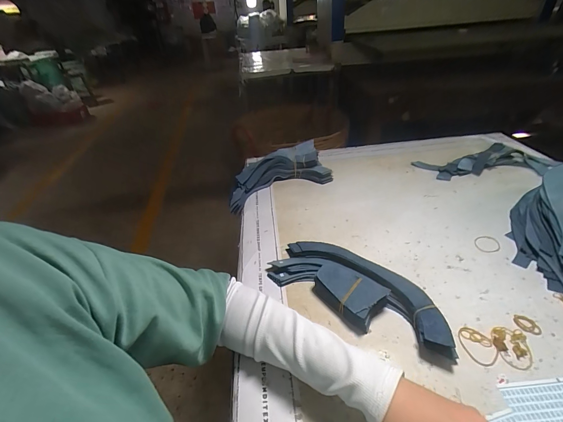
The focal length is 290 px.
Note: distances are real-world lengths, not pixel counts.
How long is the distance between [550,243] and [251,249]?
18.13 inches

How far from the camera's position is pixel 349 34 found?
230.0cm

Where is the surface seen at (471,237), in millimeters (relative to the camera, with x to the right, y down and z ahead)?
(325, 45, 495)

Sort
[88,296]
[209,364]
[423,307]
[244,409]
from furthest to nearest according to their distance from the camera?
[209,364], [423,307], [244,409], [88,296]

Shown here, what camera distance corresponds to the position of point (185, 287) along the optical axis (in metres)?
0.310

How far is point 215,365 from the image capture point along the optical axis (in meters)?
1.199

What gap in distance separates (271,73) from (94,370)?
2245 mm

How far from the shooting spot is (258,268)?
47.2 centimetres

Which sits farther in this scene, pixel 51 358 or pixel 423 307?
pixel 423 307

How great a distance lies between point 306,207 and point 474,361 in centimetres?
36.4

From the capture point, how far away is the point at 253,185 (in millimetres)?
638

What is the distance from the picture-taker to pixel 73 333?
7.35 inches

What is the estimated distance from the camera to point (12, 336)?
164 millimetres

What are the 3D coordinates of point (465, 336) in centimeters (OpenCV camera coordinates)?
(22.5, 15.3, 35.3)

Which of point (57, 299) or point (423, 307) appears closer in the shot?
point (57, 299)

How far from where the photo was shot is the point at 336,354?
0.277 m

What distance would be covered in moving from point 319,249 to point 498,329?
0.813 ft

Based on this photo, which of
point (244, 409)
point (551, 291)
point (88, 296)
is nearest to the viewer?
point (88, 296)

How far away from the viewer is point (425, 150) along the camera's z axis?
765 millimetres

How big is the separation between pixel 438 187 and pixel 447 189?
2.0 centimetres

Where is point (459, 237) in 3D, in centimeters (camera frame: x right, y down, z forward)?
(30.5, 4.6, 49.6)

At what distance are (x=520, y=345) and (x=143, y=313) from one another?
1.351ft

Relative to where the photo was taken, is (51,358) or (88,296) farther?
(88,296)
